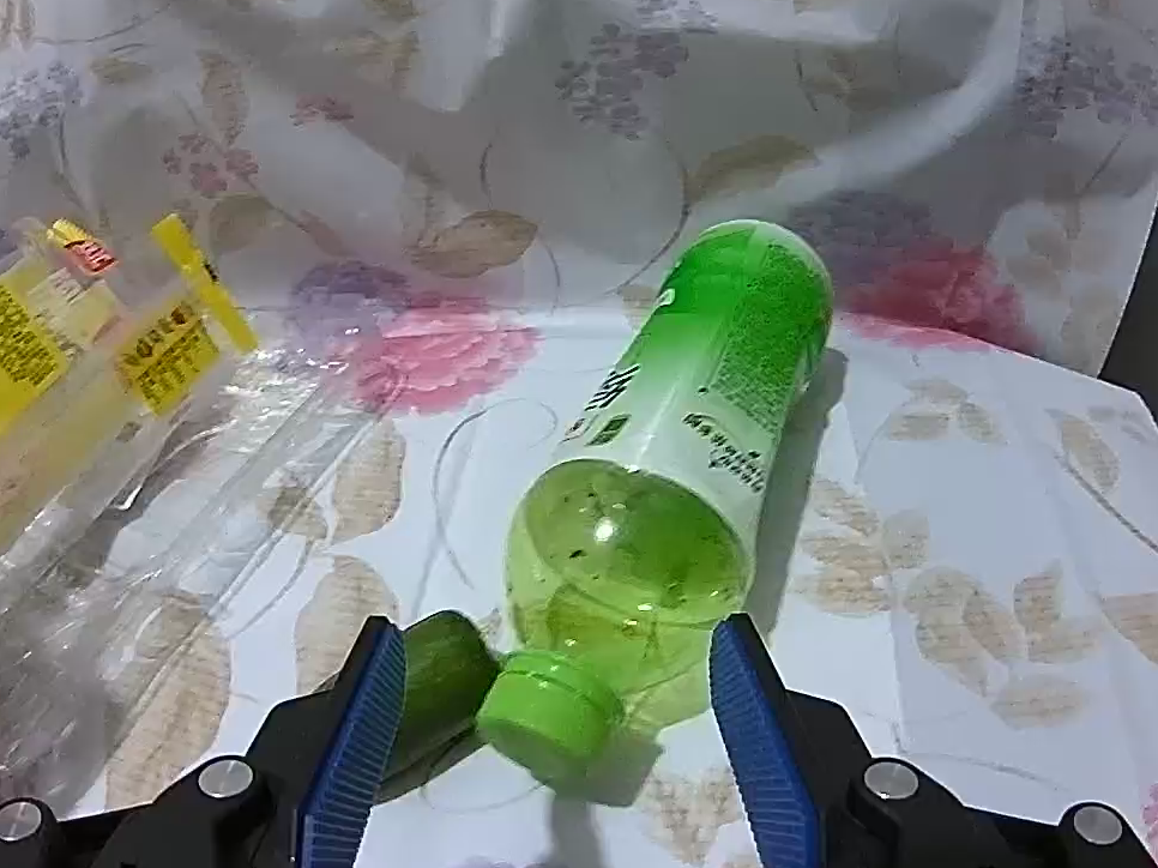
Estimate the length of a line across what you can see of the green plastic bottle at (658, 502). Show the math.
True size ~ 5.6 cm
Opposite edges: (547, 468), (755, 533)
Size in the image = sqrt((755 - 547)**2 + (533 - 468)**2) = 218 px
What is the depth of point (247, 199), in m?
0.328
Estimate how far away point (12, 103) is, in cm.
28.8
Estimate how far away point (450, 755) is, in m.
0.188
